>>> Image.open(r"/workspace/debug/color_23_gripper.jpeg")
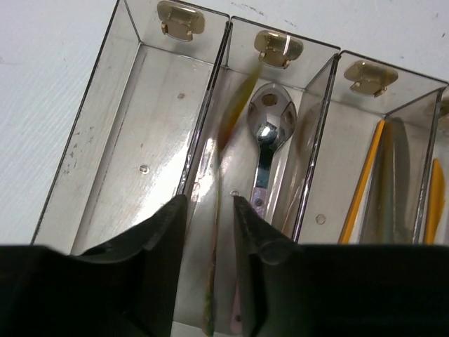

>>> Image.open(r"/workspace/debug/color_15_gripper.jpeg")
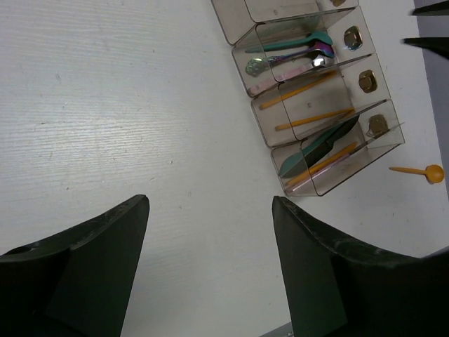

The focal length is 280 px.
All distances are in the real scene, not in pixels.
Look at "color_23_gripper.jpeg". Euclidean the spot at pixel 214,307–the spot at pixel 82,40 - 25.8cm.
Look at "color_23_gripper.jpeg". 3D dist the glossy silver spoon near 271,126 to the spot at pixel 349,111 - 8.3cm.
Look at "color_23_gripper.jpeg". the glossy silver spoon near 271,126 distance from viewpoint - 23.0cm.
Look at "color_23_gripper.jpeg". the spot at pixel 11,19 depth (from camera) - 24.3cm.
